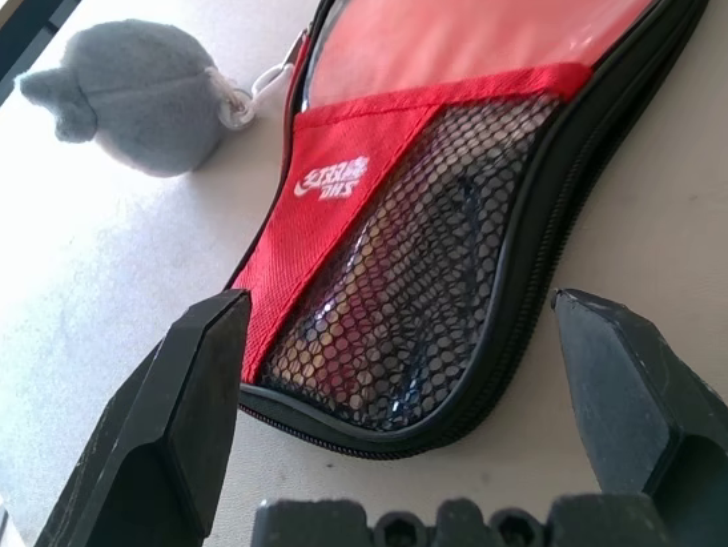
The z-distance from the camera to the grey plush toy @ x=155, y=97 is 270 mm.
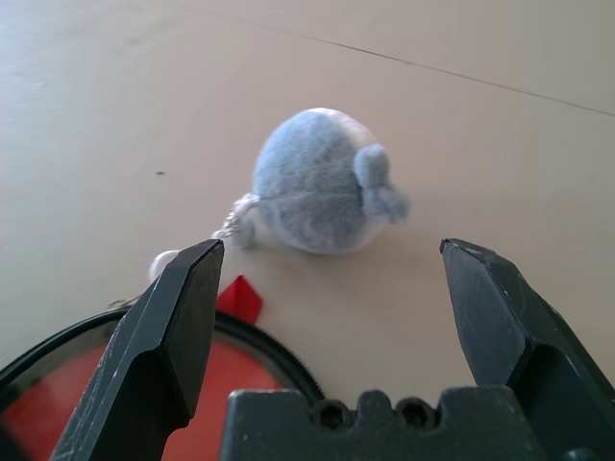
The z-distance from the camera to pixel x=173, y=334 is 80 mm.
